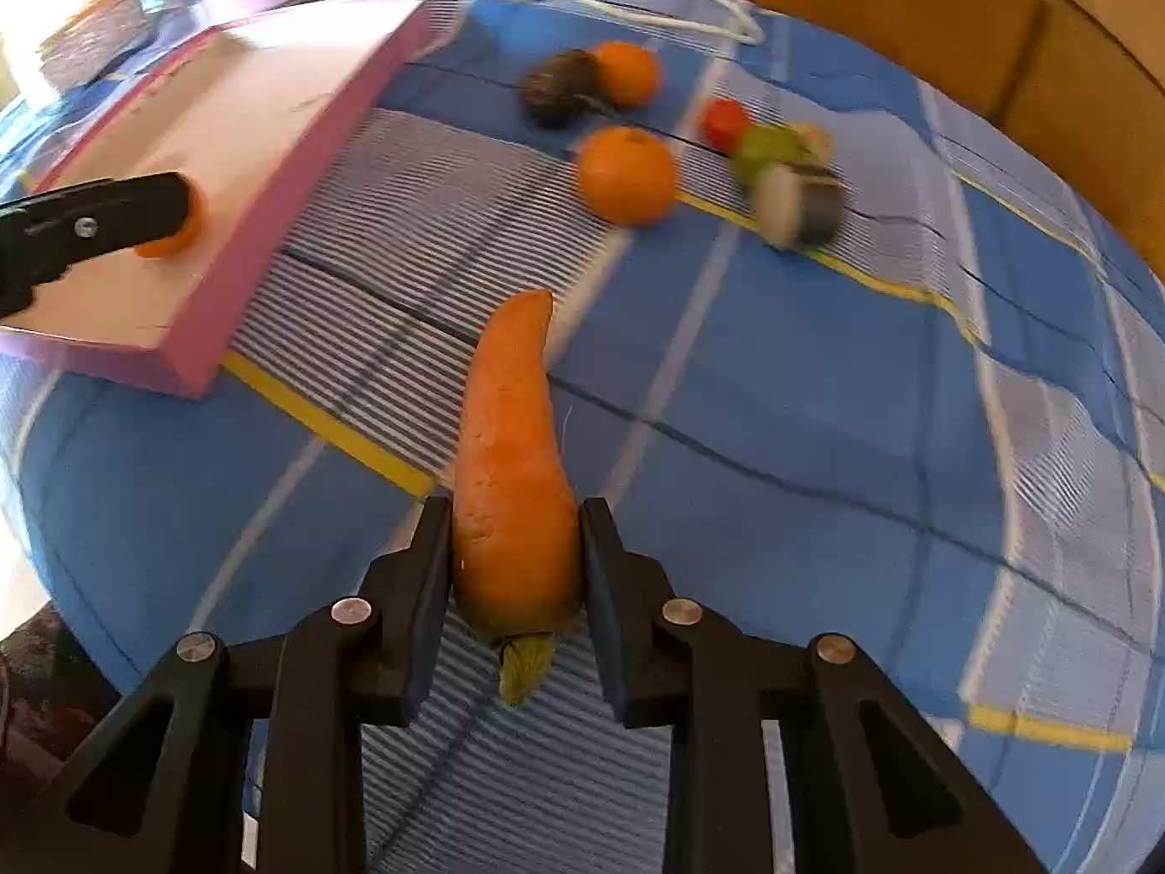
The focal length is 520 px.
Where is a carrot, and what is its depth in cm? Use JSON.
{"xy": [514, 528], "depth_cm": 10.0}
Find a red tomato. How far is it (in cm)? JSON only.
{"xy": [726, 119], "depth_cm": 20.6}
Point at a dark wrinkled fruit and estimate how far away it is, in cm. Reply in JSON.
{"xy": [560, 85], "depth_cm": 20.9}
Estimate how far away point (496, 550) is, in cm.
9.7
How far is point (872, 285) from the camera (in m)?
0.170
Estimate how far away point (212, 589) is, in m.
0.117
